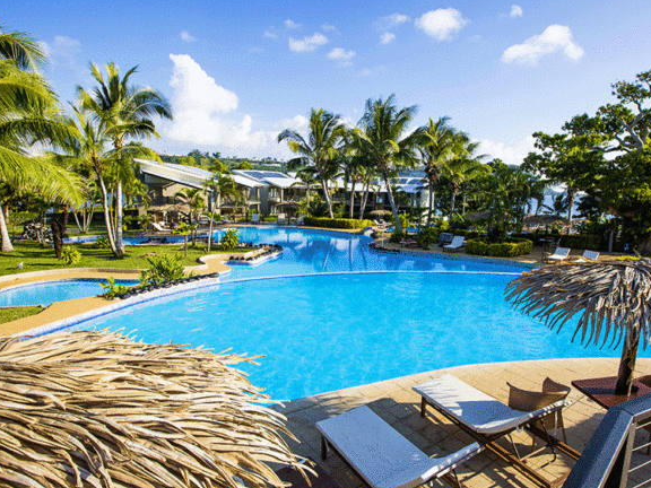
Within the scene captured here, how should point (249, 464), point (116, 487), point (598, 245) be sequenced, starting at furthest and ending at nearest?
point (598, 245), point (249, 464), point (116, 487)

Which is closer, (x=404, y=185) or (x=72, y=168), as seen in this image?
(x=72, y=168)

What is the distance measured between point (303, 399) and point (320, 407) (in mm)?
387

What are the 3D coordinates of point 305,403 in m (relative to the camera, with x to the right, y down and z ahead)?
(-0.22, 2.07, 4.97)

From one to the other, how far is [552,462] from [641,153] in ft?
60.3

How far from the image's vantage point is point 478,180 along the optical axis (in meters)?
26.3

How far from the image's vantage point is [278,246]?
811 inches

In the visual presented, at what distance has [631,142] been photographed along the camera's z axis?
17.7 meters

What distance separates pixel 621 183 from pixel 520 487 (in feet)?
58.8

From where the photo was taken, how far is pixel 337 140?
93.5 ft

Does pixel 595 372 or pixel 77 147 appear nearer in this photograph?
pixel 595 372

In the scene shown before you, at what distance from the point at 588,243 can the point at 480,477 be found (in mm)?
20883

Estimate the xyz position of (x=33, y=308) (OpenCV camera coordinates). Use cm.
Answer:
(-676, 152, 972)

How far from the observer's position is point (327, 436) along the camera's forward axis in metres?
3.51

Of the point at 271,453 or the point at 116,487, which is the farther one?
the point at 271,453

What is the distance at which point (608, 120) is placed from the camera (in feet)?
58.4

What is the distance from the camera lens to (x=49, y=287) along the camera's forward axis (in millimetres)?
12737

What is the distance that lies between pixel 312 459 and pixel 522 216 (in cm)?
2043

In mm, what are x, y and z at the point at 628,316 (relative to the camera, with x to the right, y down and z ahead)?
(2926, 702, 3309)

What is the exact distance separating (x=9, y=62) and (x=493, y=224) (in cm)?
1913

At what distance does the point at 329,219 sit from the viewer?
97.3ft

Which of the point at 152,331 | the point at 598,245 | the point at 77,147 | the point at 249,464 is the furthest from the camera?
the point at 598,245

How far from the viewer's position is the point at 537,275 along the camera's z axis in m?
4.47
